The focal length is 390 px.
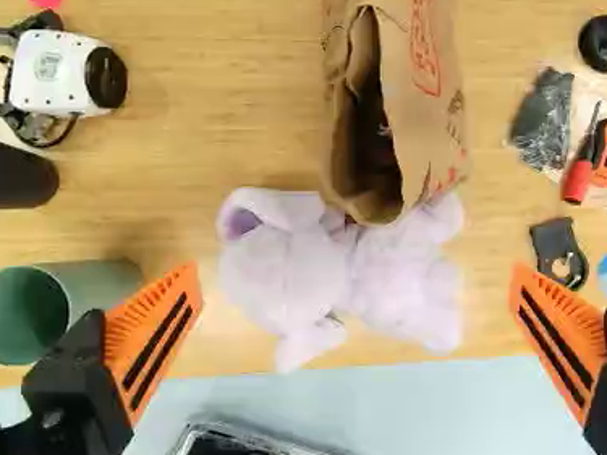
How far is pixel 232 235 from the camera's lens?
445 mm

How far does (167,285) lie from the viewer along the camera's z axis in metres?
0.169

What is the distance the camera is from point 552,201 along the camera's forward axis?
527 millimetres

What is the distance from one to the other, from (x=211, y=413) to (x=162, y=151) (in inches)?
38.13

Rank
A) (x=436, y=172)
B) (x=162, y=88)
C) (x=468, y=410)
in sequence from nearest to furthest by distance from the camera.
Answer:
(x=436, y=172), (x=162, y=88), (x=468, y=410)

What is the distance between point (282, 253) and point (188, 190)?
0.753ft

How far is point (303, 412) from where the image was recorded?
49.19 inches

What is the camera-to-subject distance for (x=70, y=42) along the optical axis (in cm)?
49.4

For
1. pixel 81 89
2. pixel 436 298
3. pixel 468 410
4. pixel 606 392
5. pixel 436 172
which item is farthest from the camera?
pixel 468 410

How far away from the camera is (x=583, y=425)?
11.7cm

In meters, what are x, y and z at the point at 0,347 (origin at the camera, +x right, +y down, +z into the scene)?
(-0.273, 0.107, 0.403)

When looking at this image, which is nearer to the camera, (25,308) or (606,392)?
(606,392)

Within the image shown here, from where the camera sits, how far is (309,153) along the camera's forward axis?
543mm

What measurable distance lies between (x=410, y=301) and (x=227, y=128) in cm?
33.5

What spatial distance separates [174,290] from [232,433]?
3.917 ft

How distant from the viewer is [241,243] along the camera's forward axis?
1.319 ft

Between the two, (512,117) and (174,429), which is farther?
(174,429)

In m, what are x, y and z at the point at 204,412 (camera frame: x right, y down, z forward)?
(-0.285, 0.542, 1.262)

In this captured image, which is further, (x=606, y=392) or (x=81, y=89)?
(x=81, y=89)

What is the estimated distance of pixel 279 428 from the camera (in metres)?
1.252

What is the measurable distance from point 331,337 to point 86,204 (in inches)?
14.63

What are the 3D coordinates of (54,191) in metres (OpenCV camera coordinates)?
(-0.321, -0.049, 0.552)

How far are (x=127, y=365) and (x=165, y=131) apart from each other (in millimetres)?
468
